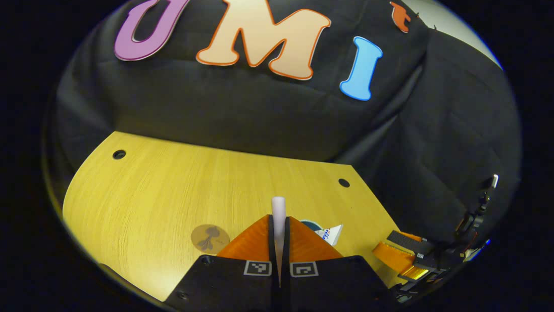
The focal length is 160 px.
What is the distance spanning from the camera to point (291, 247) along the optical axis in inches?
3.54

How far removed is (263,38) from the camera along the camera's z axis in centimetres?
33.4

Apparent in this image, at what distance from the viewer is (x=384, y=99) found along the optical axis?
1.965 feet

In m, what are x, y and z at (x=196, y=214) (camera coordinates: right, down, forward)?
(-0.195, 0.162, 0.336)

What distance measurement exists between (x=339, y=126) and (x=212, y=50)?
57.3 cm

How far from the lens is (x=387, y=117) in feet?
2.24

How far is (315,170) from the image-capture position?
67.7 centimetres

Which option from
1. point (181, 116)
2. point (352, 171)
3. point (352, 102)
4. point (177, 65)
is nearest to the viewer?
point (177, 65)

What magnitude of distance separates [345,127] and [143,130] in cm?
82.8

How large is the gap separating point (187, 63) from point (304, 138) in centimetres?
51.9

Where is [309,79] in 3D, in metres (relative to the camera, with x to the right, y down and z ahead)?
(0.107, -0.283, 0.467)

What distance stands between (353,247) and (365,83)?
2.192ft

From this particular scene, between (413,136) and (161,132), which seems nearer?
(161,132)

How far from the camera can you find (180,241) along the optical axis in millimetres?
254

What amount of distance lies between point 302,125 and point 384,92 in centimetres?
44.6

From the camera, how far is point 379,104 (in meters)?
0.61

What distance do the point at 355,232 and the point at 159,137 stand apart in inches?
30.36

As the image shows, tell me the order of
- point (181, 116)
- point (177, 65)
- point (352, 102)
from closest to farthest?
point (177, 65), point (181, 116), point (352, 102)

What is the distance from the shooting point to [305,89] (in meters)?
0.49

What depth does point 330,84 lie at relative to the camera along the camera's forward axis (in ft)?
1.62

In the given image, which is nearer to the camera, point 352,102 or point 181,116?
point 181,116

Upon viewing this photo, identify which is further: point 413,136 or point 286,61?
point 413,136

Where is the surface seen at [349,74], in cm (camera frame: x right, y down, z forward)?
(26.4, -33.8, 47.8)
